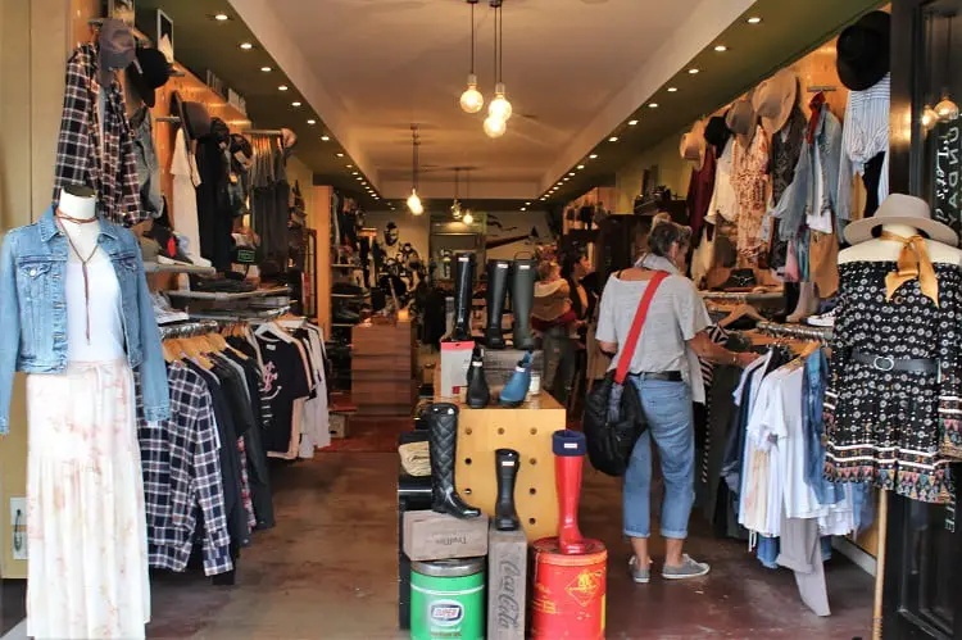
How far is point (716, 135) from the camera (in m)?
6.148
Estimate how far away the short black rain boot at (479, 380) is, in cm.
347.5
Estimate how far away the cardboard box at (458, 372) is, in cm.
380.5
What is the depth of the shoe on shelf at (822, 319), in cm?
373.4
